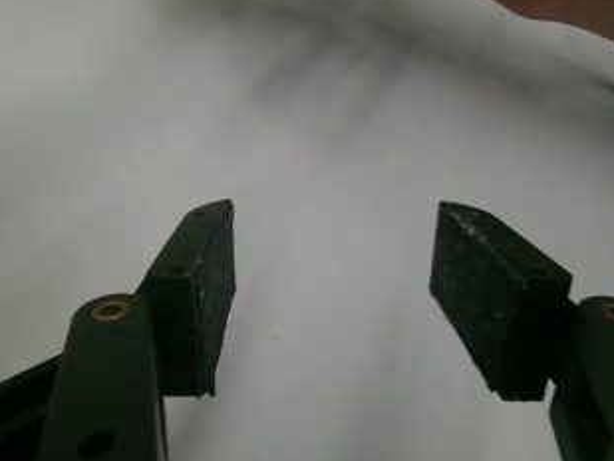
Prompt: So how far away from us is the surface at x=132, y=44 in this picture?
Response: 19.8 centimeters

Prompt: If I'm looking through this camera, how far away is the surface at x=509, y=108?
Response: 28.0 centimeters

Prompt: Depth estimate for the surface at x=72, y=169, please.
Response: 16.0 centimeters

Prompt: Which object, the surface at x=150, y=231 or the surface at x=611, y=303, has more distance to the camera?
Response: The surface at x=150, y=231

Prompt: Estimate how far from the lens the surface at x=84, y=356 is.
Response: 5.9 centimeters

Prompt: What is the true 3D distance from the surface at x=611, y=303 to the surface at x=150, y=231?
Response: 14.0 centimeters

Prompt: Find the depth of the surface at x=318, y=235.
Response: 18.5 centimeters

Prompt: What's the spatial distance between the surface at x=318, y=235 and the surface at x=509, y=108?
Response: 17.7 centimeters

